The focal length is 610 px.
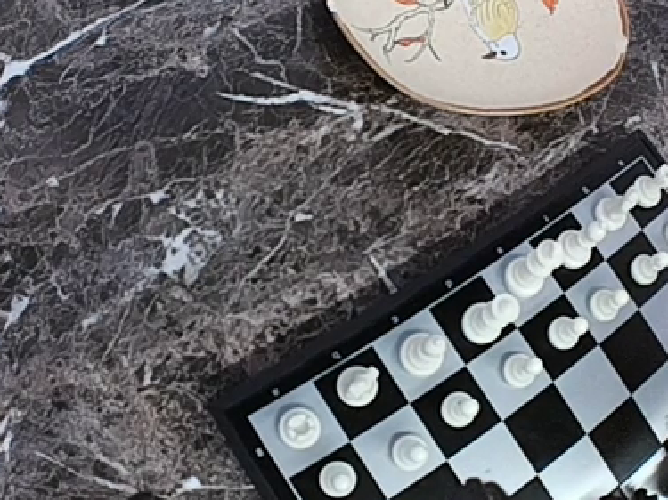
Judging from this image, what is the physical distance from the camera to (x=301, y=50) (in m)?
0.342

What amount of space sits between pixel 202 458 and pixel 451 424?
0.115 metres

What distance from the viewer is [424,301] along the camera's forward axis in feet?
0.934

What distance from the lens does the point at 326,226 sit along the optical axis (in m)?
0.310

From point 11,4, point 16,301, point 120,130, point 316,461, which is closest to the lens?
point 316,461

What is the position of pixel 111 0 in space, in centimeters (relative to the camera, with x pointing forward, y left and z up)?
(34.5, 14.0, 15.5)

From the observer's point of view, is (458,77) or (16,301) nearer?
(16,301)

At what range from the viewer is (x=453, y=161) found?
327mm

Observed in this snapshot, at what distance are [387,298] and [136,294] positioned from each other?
0.403 ft

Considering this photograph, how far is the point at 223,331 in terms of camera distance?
290mm

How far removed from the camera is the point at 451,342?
0.916 ft

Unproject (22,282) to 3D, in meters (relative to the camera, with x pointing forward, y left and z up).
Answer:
(0.289, 0.161, -0.019)

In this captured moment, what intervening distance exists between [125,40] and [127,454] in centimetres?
23.5

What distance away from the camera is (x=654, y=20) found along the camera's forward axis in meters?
0.374

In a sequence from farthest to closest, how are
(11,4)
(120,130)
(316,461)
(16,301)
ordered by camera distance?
(11,4), (120,130), (16,301), (316,461)

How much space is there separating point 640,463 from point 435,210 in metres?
0.169

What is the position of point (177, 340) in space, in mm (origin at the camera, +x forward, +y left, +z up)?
(287, 75, -44)

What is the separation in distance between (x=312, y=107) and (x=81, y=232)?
5.60 inches

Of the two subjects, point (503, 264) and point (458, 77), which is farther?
point (458, 77)

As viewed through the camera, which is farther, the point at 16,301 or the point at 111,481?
the point at 16,301

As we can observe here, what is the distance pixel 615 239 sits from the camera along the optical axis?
0.988 ft

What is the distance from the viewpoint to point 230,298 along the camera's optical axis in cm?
29.6

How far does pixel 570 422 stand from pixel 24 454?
0.263 meters
